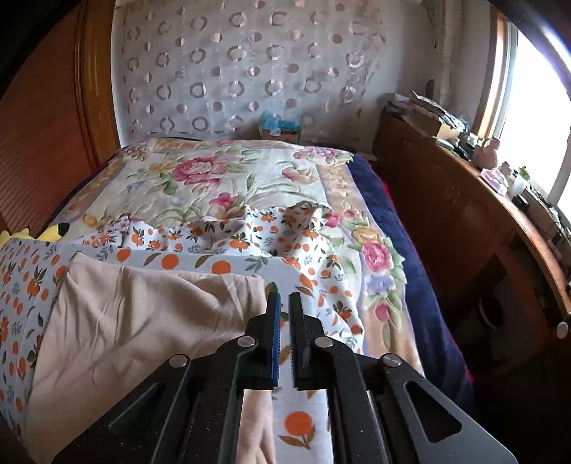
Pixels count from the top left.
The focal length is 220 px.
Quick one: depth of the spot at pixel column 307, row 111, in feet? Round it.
Maybe 5 ft.
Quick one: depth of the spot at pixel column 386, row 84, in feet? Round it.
Maybe 4 ft.
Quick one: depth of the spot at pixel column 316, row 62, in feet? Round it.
Maybe 4 ft.
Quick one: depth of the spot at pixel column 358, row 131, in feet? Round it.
Maybe 6 ft.
